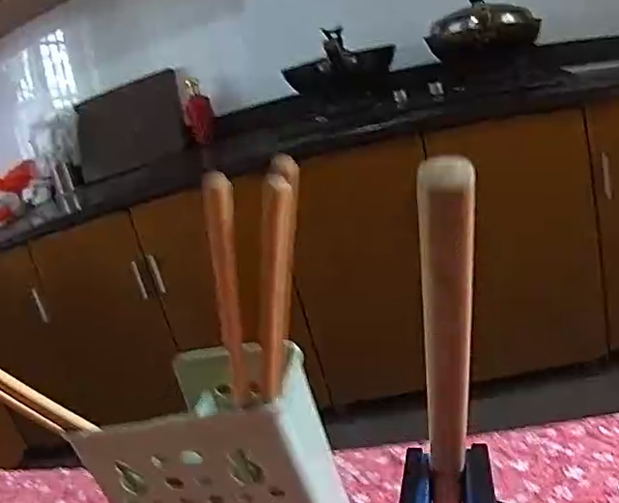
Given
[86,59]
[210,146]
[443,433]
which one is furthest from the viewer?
[86,59]

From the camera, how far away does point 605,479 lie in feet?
1.06

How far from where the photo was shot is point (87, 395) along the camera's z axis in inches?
67.56

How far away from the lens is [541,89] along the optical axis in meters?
1.29

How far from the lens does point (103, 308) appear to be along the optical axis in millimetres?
1600

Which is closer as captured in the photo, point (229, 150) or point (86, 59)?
point (229, 150)

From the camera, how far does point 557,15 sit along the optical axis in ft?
5.41

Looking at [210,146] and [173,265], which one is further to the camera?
[210,146]

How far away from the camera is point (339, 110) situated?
1.57 metres

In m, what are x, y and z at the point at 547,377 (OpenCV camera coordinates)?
(0.630, 0.334, 1.478)

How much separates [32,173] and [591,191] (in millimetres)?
1901

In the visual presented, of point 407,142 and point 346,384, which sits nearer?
point 407,142

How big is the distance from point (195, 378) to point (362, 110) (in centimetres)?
125.2

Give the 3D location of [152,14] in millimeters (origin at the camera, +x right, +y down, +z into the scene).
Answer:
(-571, -808, 1899)

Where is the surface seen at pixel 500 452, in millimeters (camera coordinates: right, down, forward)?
(131, 140, 384)

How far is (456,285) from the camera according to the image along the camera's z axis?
8.4cm

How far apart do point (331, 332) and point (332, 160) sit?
17.28 inches

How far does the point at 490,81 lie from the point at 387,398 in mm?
891

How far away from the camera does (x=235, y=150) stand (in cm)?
158.8

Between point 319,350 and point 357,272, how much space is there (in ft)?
0.80

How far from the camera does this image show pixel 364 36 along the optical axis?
1.79 m

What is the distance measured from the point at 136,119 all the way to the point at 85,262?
60.3cm

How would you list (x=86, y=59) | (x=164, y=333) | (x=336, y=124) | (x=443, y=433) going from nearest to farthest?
1. (x=443, y=433)
2. (x=336, y=124)
3. (x=164, y=333)
4. (x=86, y=59)
